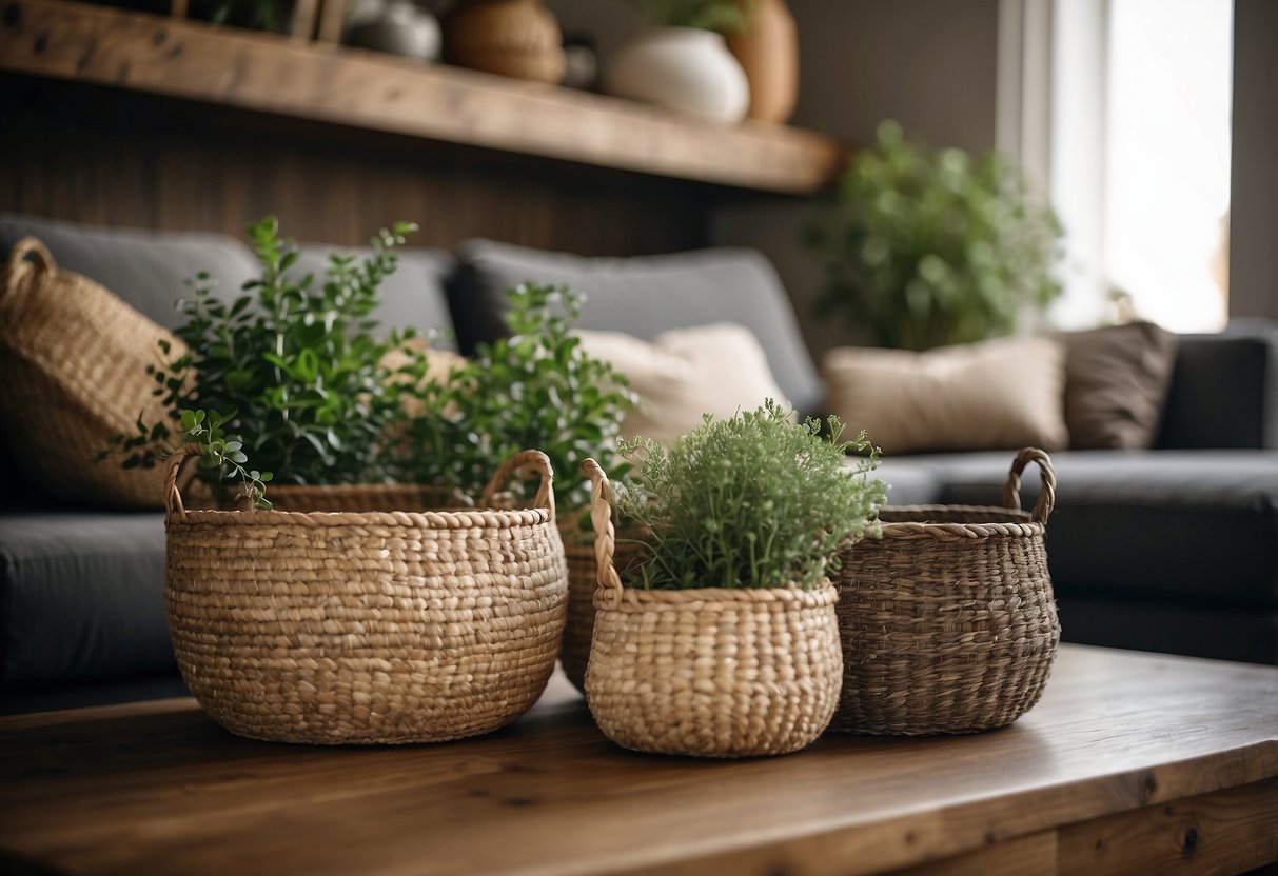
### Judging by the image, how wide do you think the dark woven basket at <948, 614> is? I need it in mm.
213 mm.

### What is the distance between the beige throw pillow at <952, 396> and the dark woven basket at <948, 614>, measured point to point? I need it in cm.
172 cm.

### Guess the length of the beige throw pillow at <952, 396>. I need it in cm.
41 cm.

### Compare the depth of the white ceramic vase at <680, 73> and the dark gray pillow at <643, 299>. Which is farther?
The white ceramic vase.

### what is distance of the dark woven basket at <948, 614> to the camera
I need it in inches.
71 in.

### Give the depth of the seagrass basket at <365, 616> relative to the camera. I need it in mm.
1738 mm.

